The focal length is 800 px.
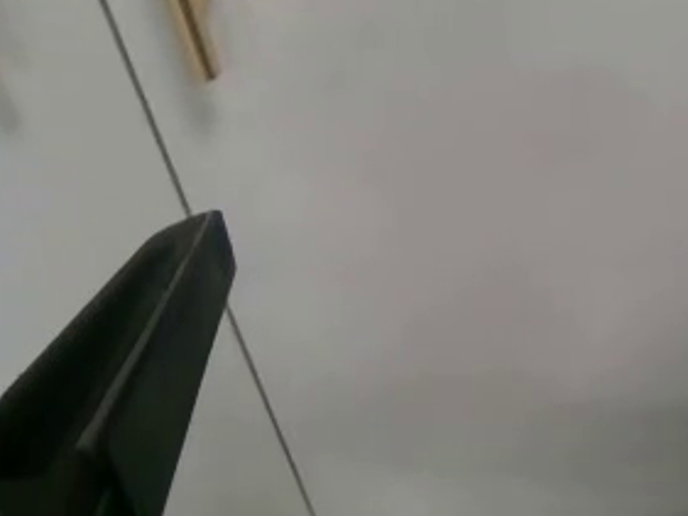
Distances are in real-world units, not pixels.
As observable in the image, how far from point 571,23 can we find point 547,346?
0.732ft

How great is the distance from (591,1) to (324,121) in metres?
0.12

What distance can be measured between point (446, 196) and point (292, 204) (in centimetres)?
7.2

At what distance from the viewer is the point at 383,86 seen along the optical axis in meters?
0.32

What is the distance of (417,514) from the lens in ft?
2.21

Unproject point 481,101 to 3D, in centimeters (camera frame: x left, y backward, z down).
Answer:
(-5.7, -32.2, -6.4)

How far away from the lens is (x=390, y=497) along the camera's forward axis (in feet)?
2.12

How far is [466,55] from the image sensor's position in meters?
0.30

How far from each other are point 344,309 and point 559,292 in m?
0.12

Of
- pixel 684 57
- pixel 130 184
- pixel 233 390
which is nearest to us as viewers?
pixel 684 57

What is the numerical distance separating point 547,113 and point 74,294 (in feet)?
0.91

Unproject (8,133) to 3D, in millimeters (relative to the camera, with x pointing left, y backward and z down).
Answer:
(142, -368, -54)

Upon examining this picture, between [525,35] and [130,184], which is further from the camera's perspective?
[130,184]

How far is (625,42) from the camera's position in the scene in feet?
0.96

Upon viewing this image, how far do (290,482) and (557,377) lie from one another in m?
0.25

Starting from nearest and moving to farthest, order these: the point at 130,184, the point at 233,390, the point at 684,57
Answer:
1. the point at 684,57
2. the point at 130,184
3. the point at 233,390

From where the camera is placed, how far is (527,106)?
1.056 feet

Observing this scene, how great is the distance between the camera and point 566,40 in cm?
29.4

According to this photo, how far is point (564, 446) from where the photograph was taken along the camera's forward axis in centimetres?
55.5

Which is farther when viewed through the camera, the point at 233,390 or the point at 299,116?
the point at 233,390

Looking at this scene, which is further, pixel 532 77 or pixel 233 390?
pixel 233 390

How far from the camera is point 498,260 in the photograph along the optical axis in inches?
15.75

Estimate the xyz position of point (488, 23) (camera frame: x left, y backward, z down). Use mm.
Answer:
(-54, -293, -88)
